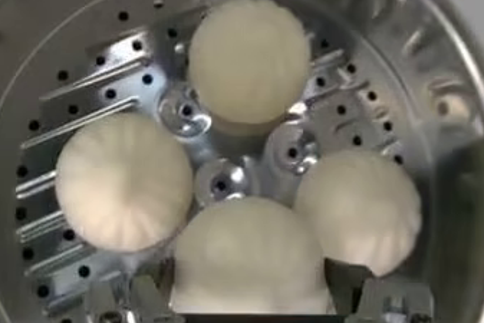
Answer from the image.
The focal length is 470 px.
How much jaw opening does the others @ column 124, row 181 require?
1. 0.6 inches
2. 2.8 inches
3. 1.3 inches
2. 2.8 inches
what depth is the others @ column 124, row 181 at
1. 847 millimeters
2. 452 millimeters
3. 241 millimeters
3. 241 millimeters
